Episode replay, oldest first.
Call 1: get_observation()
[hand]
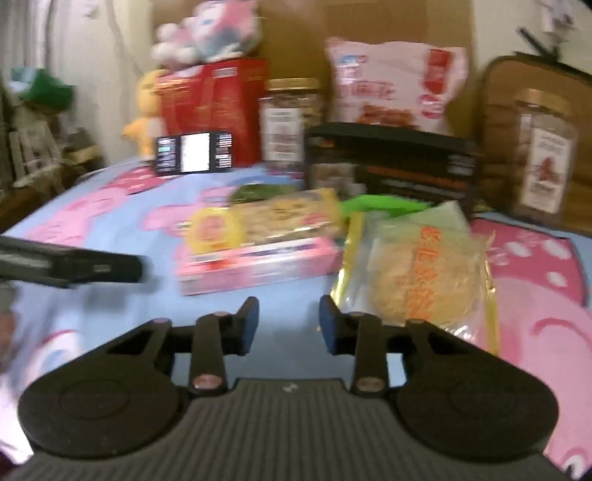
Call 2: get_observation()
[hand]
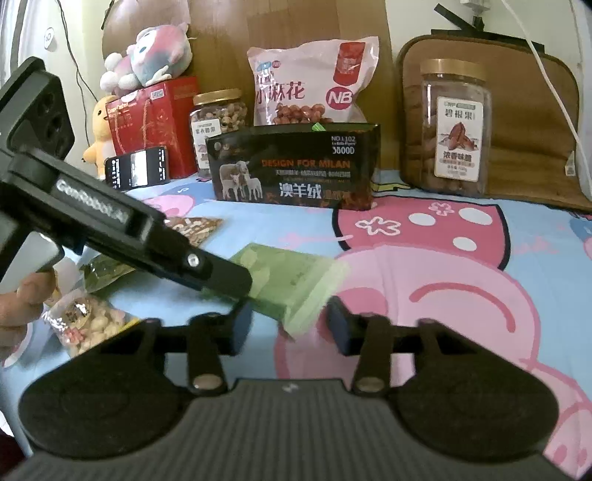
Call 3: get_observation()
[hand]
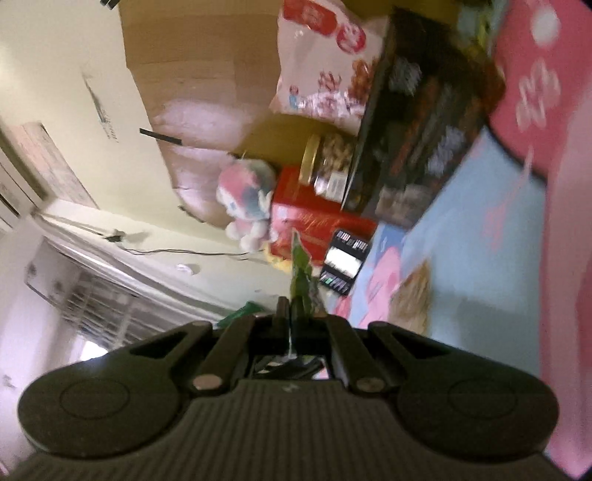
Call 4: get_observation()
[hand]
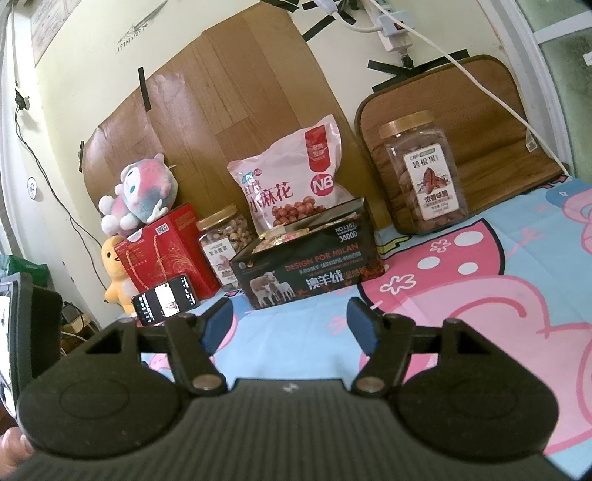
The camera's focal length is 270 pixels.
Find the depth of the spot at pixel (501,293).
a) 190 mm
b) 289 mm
a
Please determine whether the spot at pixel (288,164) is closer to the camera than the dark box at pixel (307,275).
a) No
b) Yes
a
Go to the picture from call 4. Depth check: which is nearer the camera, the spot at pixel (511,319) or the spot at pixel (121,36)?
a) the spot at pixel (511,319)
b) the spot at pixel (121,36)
a
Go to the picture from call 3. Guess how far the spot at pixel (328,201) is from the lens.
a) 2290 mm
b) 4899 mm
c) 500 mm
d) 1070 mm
c
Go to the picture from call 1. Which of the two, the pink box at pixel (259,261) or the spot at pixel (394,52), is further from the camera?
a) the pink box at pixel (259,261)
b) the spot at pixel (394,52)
b
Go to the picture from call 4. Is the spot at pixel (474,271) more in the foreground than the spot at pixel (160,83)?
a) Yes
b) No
a
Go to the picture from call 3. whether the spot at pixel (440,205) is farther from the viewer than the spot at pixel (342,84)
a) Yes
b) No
b
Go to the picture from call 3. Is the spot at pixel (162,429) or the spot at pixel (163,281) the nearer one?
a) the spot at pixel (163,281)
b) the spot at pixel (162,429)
b
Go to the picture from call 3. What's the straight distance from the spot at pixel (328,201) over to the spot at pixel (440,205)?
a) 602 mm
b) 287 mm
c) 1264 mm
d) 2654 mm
b
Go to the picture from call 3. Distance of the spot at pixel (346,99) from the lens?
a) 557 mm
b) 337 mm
b
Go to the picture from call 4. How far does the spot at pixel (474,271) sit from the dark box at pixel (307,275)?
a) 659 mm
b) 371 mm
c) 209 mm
c
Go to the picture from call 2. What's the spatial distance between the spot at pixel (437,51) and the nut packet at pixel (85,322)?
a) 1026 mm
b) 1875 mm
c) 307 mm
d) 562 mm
d
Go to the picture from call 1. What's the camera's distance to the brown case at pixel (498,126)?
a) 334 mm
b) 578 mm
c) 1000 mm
a
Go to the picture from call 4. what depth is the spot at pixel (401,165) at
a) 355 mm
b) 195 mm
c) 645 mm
a
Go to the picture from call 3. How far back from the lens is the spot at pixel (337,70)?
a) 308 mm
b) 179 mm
a
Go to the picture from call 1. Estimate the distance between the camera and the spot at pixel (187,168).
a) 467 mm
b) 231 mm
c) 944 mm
a
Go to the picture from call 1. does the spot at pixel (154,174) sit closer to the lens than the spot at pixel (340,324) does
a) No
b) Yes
a
